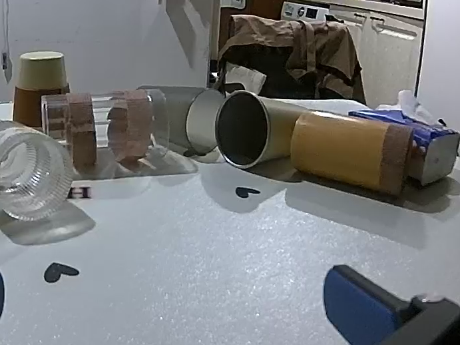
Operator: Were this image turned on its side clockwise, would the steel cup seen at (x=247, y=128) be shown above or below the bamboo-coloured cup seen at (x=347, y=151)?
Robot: above
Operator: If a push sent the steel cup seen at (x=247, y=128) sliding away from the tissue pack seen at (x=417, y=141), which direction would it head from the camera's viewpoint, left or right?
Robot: left
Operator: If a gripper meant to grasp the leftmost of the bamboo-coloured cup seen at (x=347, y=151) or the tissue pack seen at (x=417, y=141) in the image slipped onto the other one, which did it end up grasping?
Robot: the tissue pack
